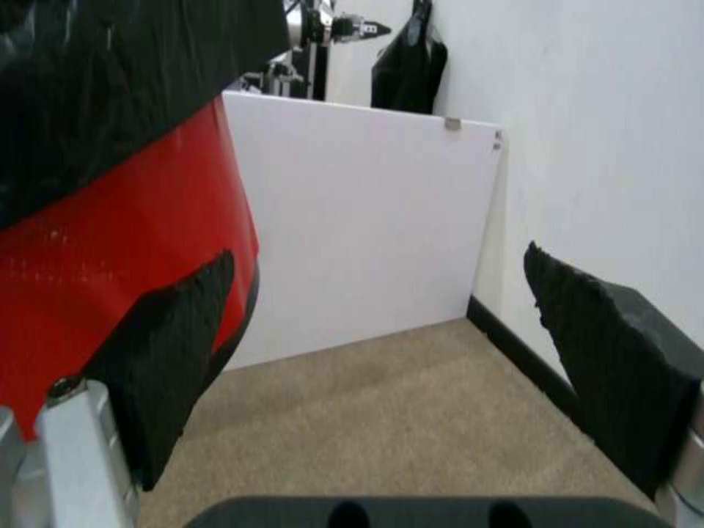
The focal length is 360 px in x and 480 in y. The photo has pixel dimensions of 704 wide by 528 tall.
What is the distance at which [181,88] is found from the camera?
13.3cm

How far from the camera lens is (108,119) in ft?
0.379

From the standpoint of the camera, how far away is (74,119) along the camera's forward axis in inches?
4.29

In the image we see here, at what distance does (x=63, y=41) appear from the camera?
0.341ft

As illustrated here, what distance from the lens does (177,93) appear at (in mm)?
132

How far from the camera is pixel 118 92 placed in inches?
4.54

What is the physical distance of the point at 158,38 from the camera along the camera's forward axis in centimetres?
12.1

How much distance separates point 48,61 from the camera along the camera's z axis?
0.338 ft

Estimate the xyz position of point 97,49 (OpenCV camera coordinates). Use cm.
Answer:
(-7.7, -4.9, 10.9)

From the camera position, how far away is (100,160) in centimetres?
11.7
